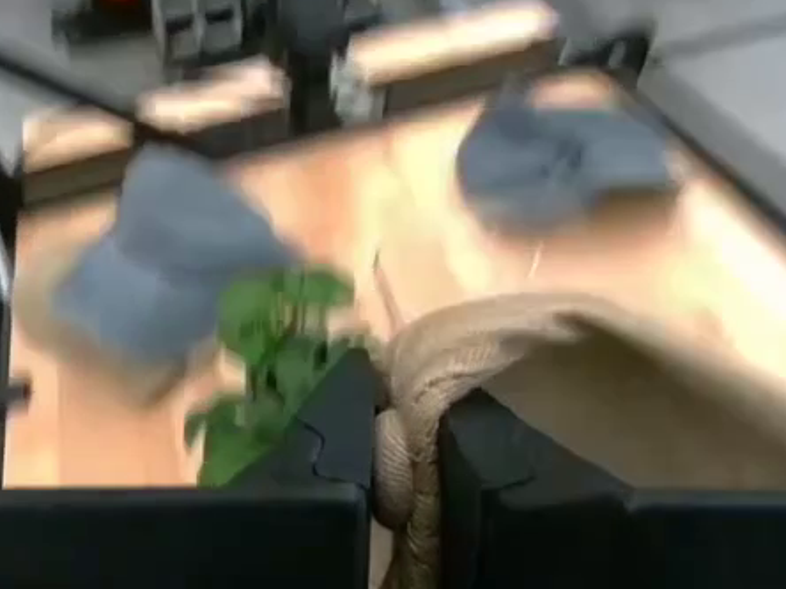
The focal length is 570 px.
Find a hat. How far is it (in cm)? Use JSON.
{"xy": [544, 158], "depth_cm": 59.8}
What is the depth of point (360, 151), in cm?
66.7
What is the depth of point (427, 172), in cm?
63.5
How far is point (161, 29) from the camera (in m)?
2.17
